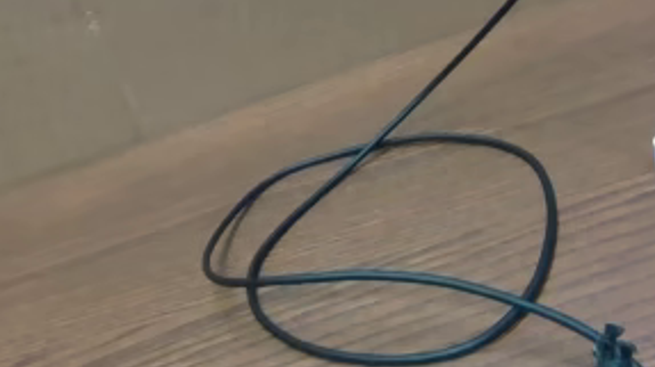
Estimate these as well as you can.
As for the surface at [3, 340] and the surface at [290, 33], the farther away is the surface at [290, 33].
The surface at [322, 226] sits 45.3 centimeters from the camera.
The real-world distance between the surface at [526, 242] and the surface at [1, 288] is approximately 35.6 centimeters.
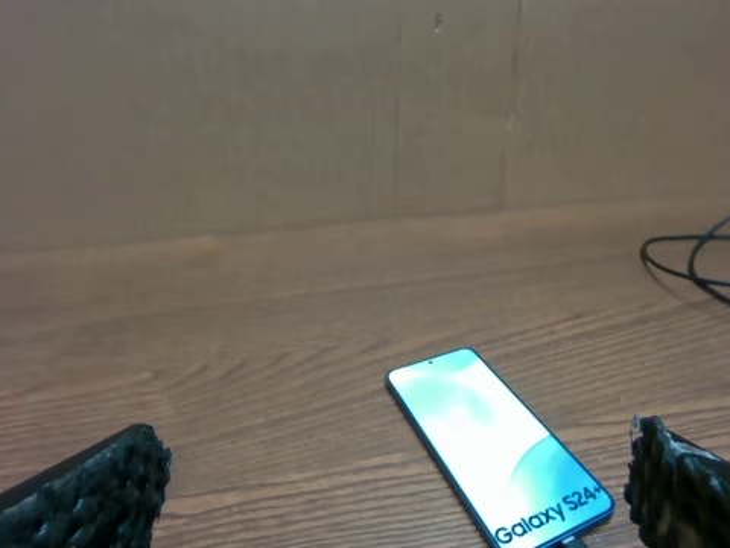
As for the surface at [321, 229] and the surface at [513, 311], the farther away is the surface at [321, 229].
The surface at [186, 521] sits 27.7 centimeters from the camera.
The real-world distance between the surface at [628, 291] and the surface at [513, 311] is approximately 12.7 centimeters.
